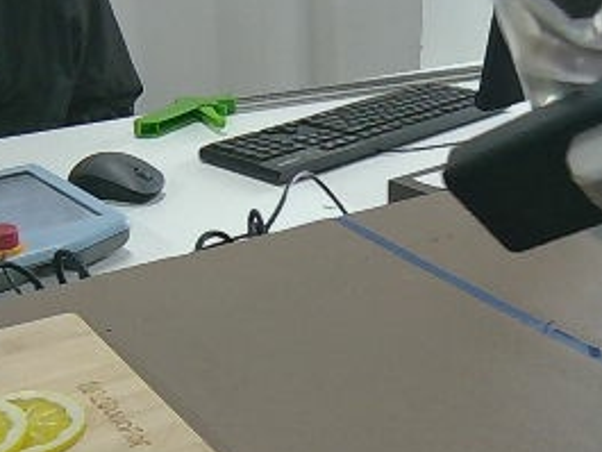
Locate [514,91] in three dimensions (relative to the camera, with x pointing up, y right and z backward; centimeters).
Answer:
(12.0, 19.2, -95.5)

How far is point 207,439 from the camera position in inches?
20.29

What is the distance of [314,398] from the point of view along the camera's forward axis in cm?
55.0

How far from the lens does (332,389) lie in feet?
1.830

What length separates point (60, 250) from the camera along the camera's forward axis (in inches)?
36.81

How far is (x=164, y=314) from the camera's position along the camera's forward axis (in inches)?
25.51

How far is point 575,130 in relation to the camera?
0.531 ft

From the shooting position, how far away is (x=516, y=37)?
17.8 centimetres

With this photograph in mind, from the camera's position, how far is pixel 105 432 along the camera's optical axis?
492 mm

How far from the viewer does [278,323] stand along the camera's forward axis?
63.5 centimetres

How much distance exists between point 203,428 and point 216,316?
5.02 inches

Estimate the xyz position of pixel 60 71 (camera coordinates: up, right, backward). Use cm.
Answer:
(22.9, -36.0, -166.0)

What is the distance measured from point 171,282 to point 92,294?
0.050m

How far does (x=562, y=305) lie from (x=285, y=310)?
17.4cm

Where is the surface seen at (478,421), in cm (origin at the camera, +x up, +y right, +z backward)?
(-9.9, 9.0, -52.4)

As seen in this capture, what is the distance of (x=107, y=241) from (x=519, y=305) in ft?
1.495

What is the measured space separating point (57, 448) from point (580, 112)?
36.7cm
